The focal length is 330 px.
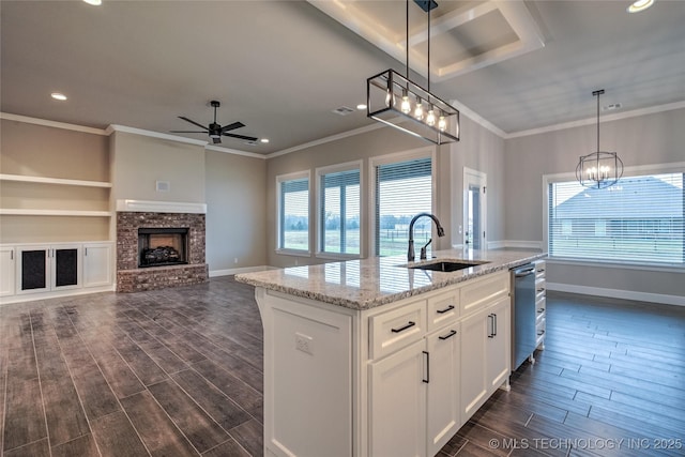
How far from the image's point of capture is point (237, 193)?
8.09 m

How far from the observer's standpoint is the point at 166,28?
307 cm

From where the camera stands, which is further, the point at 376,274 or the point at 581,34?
the point at 581,34

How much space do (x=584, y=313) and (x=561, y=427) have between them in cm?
319

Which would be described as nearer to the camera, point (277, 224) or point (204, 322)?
point (204, 322)

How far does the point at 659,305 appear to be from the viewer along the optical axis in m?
4.92

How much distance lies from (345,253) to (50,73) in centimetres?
503

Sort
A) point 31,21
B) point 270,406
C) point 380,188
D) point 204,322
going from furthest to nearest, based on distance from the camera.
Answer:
point 380,188, point 204,322, point 31,21, point 270,406

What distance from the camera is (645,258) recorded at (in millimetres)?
5238

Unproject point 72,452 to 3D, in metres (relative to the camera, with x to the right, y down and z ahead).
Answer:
(-1.49, 1.23, 1.83)

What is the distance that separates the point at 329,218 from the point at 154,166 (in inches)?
140

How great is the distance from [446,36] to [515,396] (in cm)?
322

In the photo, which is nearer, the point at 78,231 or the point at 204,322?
the point at 204,322

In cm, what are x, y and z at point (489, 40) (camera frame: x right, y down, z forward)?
(148, -190, 335)

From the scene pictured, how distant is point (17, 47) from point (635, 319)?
7706 millimetres

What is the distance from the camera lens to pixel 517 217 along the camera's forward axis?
6457 millimetres

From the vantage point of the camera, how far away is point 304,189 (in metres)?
7.60

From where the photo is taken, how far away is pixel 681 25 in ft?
9.81

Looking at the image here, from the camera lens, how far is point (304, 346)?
1.49 m

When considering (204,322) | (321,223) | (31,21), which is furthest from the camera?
(321,223)

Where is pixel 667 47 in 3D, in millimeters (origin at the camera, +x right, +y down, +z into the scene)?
(3299, -1837, 3375)

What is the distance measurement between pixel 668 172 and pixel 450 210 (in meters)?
3.39

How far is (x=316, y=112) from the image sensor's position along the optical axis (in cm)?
534
